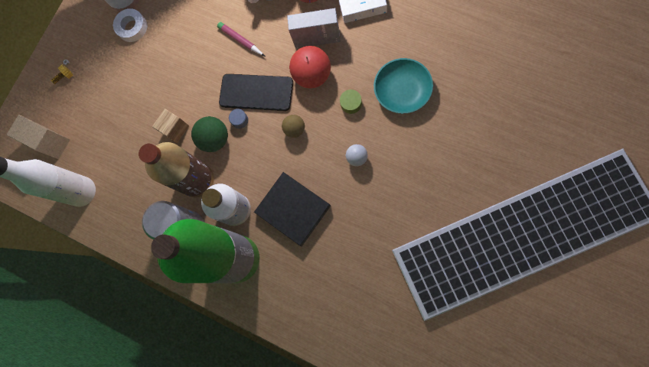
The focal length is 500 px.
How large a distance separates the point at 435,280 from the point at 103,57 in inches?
31.10

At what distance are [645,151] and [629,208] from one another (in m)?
0.11

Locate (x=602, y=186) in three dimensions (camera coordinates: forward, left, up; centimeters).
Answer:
(85.0, -47.3, -0.5)

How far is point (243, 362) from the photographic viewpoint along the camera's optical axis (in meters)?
1.21

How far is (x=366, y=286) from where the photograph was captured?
876 mm

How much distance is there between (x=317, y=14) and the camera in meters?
0.91

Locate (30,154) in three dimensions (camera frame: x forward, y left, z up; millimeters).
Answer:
(1003, 589, 59)

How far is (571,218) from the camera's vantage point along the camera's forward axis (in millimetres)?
843

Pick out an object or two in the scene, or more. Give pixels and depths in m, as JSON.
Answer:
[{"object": "box", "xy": [37, 137], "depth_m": 0.930}, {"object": "keyboard", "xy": [524, 234], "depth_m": 0.849}, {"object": "ball", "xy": [209, 134], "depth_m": 0.898}, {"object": "bottle", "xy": [204, 254], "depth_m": 0.662}]

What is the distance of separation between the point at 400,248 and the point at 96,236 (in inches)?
22.54

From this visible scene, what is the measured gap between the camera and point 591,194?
2.777ft

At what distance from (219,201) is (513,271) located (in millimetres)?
500

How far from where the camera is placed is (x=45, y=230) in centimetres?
162.7

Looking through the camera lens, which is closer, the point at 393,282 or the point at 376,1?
the point at 393,282

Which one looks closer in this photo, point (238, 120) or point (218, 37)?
point (238, 120)

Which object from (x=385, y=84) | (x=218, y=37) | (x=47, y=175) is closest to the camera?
(x=47, y=175)

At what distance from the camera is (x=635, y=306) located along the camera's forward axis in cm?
82.0

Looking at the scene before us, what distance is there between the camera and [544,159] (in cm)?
88.4
